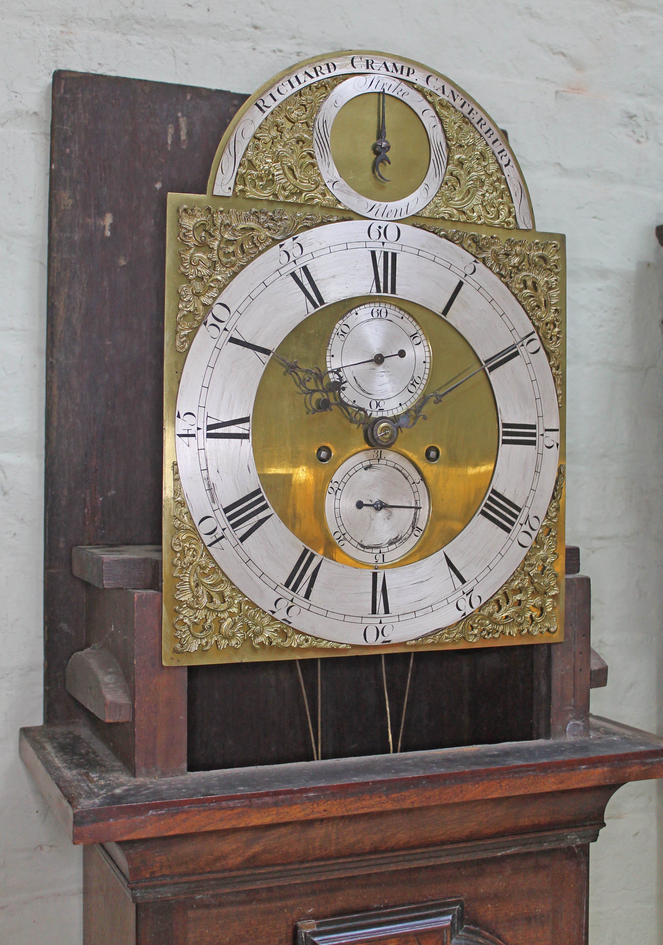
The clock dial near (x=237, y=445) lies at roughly 37.7 in from the camera.
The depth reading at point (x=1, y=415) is 41.9 in.
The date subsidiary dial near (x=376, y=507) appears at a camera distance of 38.8 in.
